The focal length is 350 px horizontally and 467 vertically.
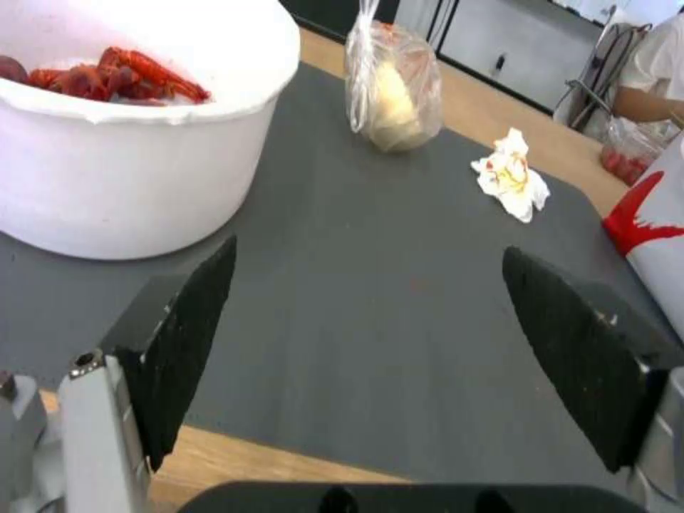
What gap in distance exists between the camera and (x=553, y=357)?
0.336 feet

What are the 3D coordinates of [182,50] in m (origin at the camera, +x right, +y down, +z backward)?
(-0.140, -0.140, -0.309)

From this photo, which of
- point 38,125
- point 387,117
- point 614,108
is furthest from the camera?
point 614,108

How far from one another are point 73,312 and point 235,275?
0.286 ft

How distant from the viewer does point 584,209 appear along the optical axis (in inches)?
20.14

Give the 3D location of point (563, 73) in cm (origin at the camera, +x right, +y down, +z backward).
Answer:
(218.5, -136.7, -336.0)

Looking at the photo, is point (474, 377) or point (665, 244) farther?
point (665, 244)

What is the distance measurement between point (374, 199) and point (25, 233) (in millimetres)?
253

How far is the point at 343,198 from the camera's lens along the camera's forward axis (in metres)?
0.321

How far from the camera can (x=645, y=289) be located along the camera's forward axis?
1.386 ft

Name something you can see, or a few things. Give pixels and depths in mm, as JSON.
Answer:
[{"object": "bowl", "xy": [142, 164], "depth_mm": 163}]

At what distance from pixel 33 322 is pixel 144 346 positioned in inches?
5.84

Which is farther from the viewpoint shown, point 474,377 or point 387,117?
point 387,117

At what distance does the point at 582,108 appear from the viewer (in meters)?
2.129

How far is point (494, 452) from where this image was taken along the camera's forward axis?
0.219 metres

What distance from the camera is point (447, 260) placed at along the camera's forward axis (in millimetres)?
319

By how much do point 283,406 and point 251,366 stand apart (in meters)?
0.026

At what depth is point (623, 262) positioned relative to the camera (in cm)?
44.8
